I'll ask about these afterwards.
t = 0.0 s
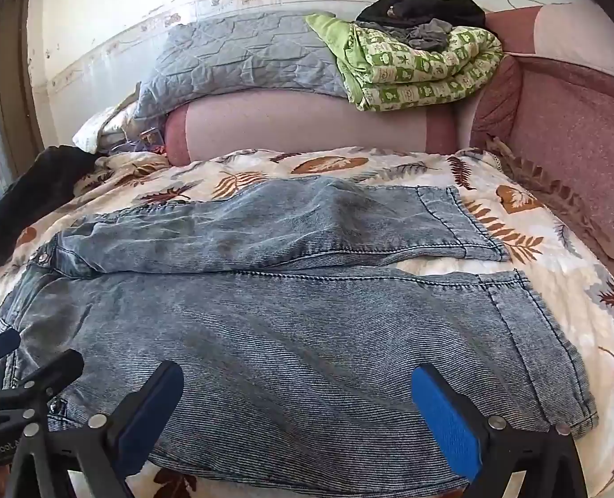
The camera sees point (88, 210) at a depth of 42.9 cm.
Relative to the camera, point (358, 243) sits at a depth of 25.5 cm.
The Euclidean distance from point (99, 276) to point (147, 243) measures 8.6 cm.
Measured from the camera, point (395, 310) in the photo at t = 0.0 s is 18.7 cm away.
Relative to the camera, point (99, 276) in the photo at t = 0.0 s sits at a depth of 25.3 cm.
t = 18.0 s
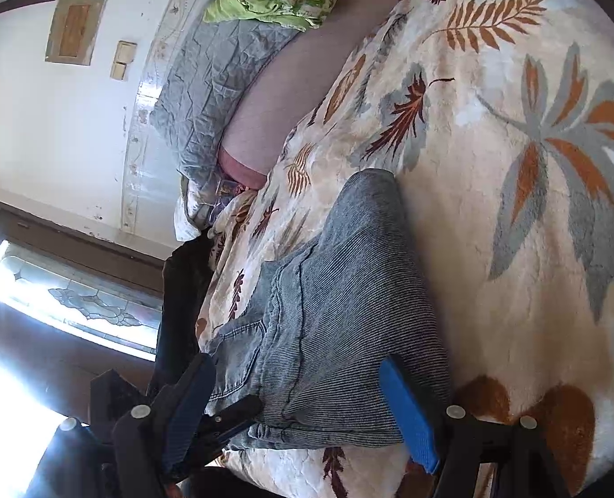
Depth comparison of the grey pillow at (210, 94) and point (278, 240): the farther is the grey pillow at (210, 94).
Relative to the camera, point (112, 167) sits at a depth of 103.7 cm.
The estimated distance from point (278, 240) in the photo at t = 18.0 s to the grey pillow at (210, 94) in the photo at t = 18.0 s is 47.9 cm.
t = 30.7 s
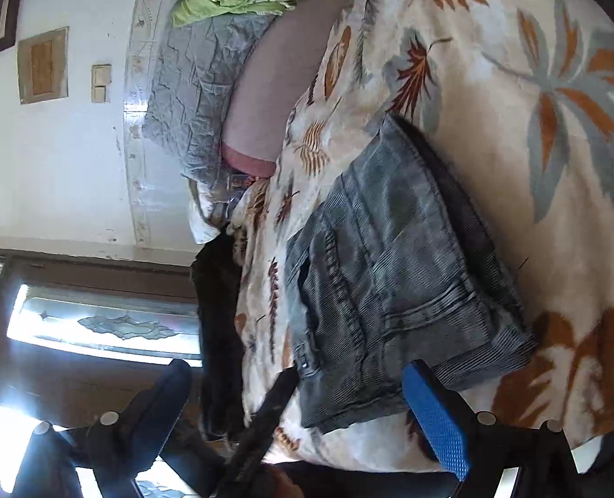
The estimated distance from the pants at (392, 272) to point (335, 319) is 6.4 cm.
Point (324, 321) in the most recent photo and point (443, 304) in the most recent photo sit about 10.9 cm from each other.
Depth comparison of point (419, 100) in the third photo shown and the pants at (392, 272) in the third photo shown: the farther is point (419, 100) in the third photo shown.
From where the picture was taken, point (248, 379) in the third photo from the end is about 15.2 cm away.
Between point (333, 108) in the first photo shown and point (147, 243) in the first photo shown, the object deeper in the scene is point (333, 108) in the first photo shown.
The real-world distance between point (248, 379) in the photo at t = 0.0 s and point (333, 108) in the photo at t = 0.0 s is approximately 62.3 cm.
